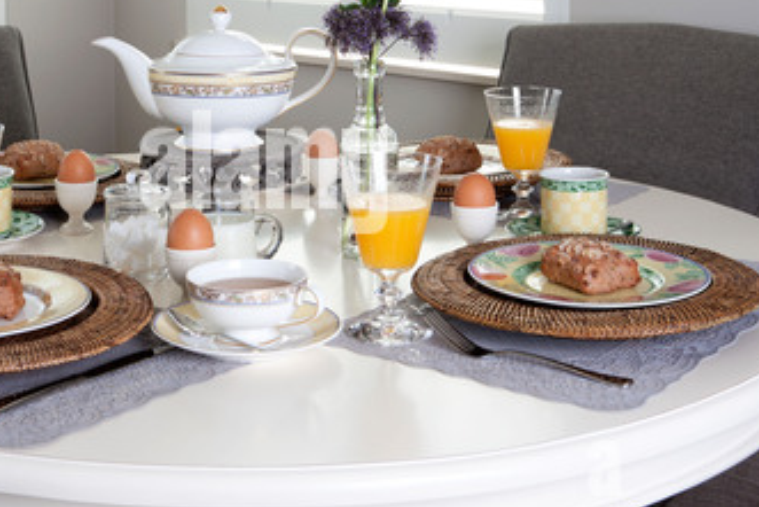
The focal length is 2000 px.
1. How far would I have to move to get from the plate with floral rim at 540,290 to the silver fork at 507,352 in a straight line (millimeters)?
135 millimeters.
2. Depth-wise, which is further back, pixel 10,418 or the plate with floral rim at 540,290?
The plate with floral rim at 540,290.
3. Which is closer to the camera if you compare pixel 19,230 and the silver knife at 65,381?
The silver knife at 65,381.
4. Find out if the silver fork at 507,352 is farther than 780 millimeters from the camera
Yes.
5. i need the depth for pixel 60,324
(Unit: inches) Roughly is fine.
67 inches.
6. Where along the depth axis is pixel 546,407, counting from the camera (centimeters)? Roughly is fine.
156 centimeters.
